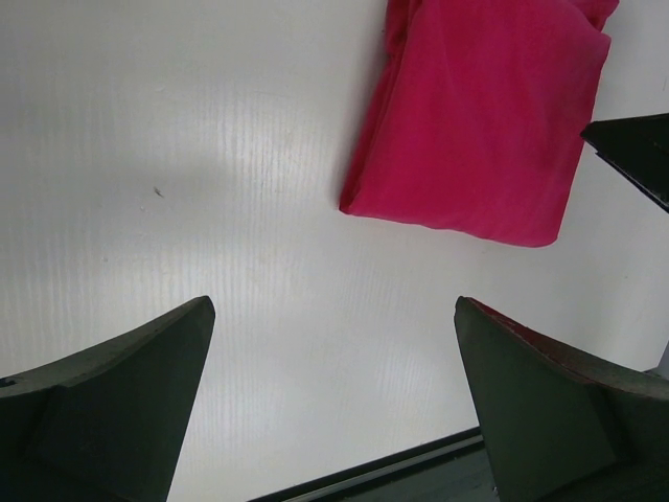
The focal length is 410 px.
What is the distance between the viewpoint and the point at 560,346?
3.79 inches

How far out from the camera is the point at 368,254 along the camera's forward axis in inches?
13.00

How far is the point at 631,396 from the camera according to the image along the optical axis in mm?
61

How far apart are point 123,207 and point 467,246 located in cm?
28.6

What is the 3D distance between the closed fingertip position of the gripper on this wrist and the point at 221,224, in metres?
0.144

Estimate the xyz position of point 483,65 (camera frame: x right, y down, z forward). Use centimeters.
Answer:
(10.1, -13.3, 28.1)

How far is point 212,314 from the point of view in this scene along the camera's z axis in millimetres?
152

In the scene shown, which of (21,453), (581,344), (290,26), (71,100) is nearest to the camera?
(21,453)

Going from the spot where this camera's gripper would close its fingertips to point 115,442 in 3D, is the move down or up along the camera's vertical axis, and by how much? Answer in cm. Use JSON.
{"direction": "down", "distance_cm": 2.2}

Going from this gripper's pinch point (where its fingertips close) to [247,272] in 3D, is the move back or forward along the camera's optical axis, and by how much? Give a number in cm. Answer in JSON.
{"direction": "forward", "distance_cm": 13.7}

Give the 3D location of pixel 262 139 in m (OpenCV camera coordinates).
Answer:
(-0.048, -0.075, 0.261)

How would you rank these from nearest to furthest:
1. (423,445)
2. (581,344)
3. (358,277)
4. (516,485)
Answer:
(516,485) → (358,277) → (423,445) → (581,344)

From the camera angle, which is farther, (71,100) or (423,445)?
(423,445)

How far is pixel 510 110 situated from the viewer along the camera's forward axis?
11.99 inches

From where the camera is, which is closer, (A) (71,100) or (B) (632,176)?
(A) (71,100)

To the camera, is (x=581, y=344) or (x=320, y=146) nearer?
(x=320, y=146)

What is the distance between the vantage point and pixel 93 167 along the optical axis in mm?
223

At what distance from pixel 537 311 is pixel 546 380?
0.433m

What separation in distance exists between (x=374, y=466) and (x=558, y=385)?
395mm

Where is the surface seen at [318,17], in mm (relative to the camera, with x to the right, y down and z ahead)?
(-12, -149, 253)

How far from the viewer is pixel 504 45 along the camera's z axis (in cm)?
28.4

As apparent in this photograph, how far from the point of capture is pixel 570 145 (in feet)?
1.153

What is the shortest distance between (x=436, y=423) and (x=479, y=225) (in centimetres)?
24.3

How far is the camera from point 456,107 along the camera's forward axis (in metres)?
0.277

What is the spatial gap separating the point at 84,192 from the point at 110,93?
56 mm

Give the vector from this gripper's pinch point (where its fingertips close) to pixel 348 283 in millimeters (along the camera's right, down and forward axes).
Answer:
(11, 4, 181)

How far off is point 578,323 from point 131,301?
0.522 m
